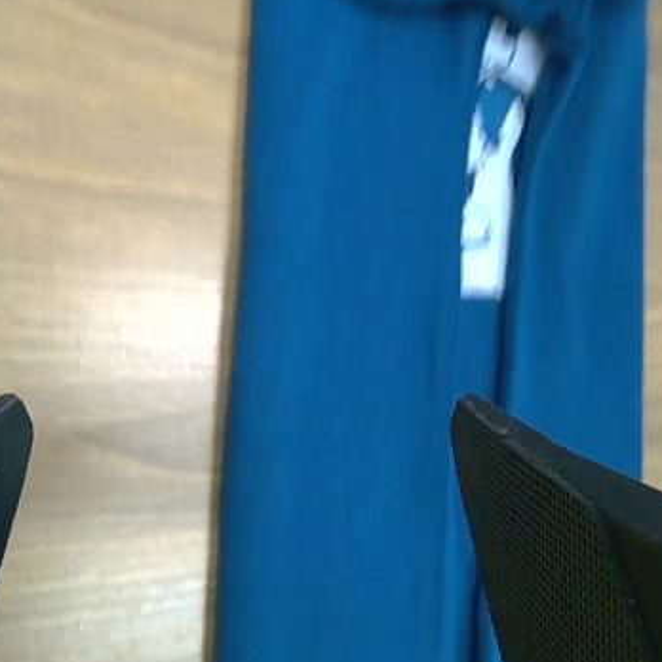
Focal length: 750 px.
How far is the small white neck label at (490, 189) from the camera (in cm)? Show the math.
Physical size ~ 12.1 cm
Edge pixels: (472, 297), (517, 32)
Size in pixels = sqrt((517 - 472)**2 + (297 - 32)**2) = 269 px
Distance from the camera = focal length * physical size / size in pixels = 750 * 12.1 / 269 = 33.7 cm
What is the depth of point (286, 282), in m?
0.263
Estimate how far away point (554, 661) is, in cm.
9.8
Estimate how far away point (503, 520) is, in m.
0.119
